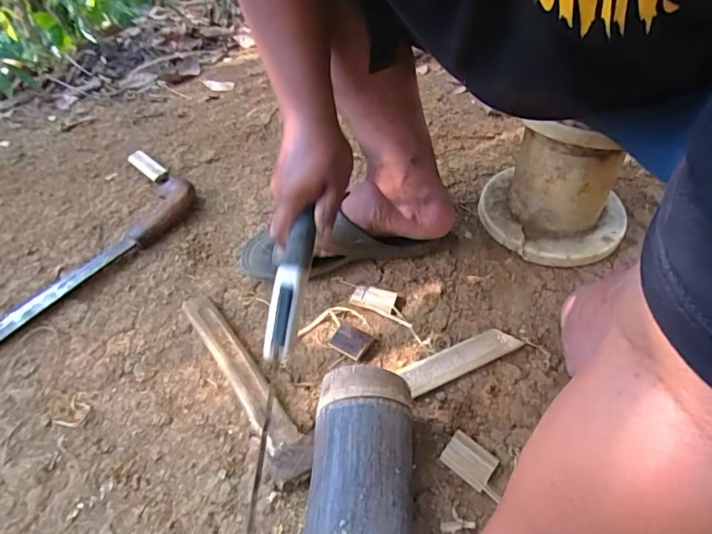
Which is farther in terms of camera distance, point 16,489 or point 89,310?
point 89,310

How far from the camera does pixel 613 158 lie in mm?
549

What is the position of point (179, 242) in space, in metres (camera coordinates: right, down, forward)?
(-0.259, -0.035, 0.719)

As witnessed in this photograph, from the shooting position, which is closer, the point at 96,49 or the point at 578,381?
the point at 578,381

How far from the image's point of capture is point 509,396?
52.5 centimetres

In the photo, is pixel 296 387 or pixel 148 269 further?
pixel 148 269

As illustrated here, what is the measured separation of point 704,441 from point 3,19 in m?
1.825

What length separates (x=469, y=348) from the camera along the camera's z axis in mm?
555

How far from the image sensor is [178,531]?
0.457 meters

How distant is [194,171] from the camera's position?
2.805 ft

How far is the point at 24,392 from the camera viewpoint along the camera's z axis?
57.5 cm

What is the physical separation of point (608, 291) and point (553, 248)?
0.176 metres

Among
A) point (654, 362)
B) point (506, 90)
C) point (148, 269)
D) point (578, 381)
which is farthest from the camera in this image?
point (148, 269)

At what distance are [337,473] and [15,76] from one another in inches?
57.27

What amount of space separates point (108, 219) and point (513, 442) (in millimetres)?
667

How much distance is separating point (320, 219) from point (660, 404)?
34.5 cm

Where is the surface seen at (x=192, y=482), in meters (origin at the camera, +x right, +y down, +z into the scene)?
(-0.163, 0.215, 0.488)

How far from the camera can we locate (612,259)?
0.634 metres

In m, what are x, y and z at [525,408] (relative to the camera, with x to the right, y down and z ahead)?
(0.182, 0.152, 0.513)

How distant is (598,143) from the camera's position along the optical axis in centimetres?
47.9

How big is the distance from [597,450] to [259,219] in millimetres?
609

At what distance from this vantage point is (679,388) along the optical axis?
17.0 centimetres

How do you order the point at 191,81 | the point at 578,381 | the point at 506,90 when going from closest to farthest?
the point at 578,381 → the point at 506,90 → the point at 191,81
